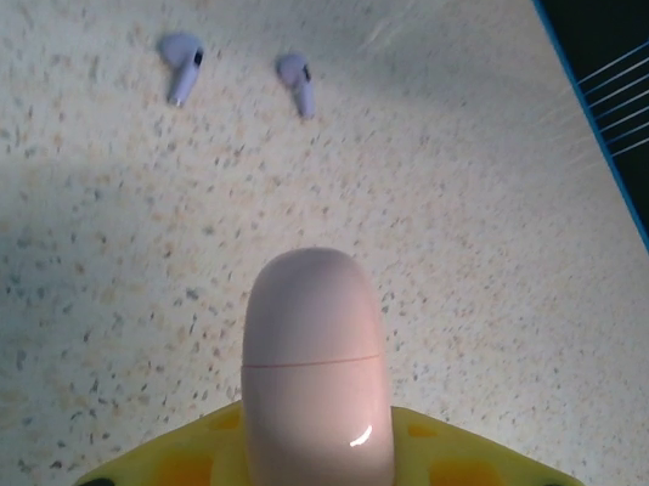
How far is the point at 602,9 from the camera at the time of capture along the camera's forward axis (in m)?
0.625

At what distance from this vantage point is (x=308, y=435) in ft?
0.202

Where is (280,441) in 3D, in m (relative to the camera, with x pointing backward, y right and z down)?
(-0.062, -0.006, 0.026)

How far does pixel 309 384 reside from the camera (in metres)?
0.063

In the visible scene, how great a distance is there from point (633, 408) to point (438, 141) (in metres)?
0.269

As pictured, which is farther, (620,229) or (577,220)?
(620,229)

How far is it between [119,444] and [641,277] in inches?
21.44

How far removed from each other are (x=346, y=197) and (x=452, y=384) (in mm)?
108

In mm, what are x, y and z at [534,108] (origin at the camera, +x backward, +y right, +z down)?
(-472, 208, -133)

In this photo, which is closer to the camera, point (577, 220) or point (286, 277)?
point (286, 277)

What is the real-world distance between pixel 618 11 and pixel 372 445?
73.6cm

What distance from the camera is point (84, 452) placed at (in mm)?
126

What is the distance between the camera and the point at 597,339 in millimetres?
372

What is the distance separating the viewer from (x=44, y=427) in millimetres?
122

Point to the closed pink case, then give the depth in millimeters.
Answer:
(319, 382), 63 millimeters

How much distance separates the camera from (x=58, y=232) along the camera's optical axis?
14.3cm

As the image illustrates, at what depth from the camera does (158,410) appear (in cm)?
14.2

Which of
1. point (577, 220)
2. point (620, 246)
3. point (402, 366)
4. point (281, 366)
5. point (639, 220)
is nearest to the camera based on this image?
point (281, 366)
